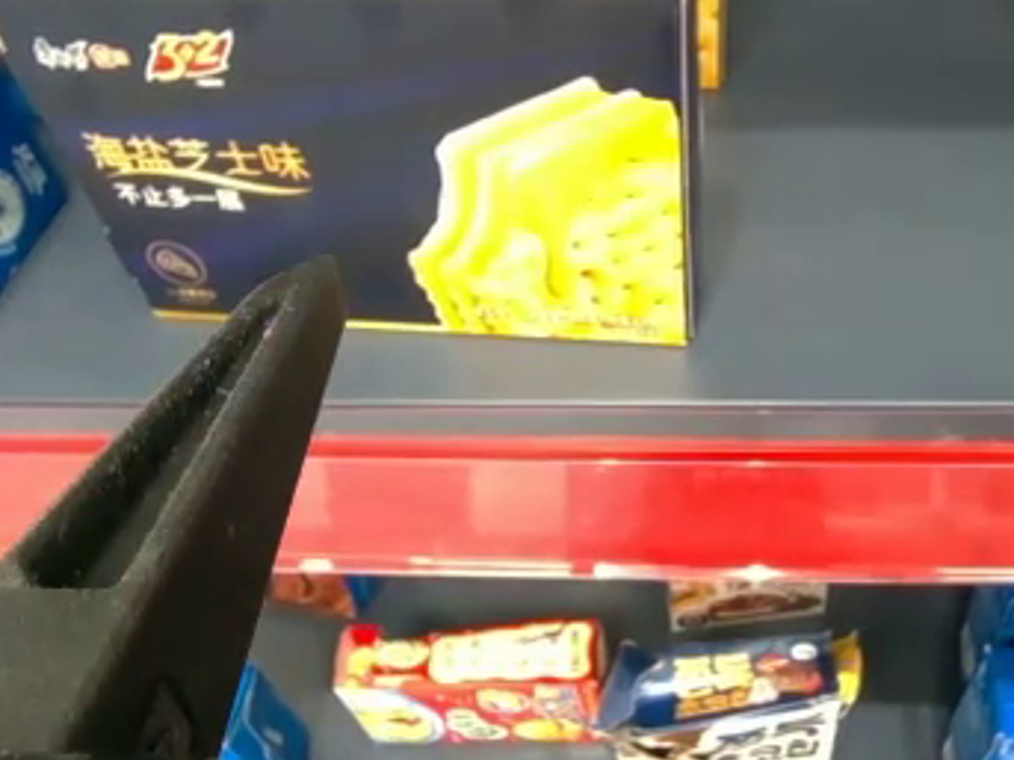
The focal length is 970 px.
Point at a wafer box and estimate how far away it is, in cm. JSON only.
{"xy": [362, 119], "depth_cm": 22.3}
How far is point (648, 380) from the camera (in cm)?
26.0
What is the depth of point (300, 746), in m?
0.598
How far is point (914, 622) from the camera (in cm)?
64.4
